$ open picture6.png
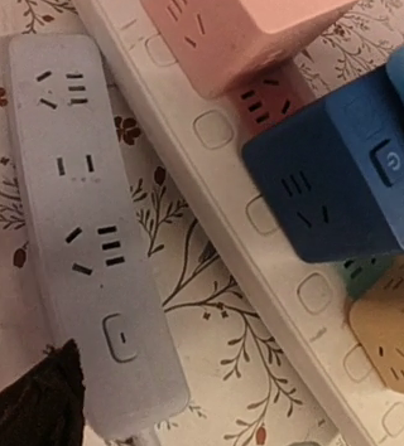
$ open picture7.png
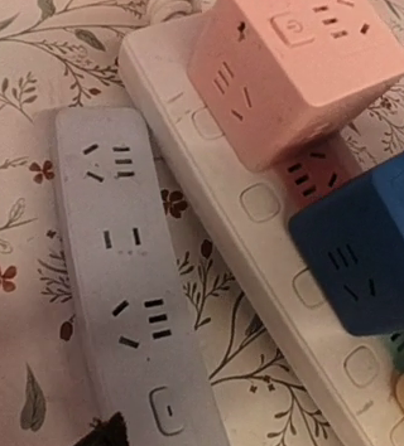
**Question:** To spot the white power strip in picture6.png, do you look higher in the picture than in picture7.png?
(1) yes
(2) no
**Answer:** 1

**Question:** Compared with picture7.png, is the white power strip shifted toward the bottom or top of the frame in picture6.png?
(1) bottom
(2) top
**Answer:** 2

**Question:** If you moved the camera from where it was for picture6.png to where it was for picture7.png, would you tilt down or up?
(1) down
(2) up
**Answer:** 2

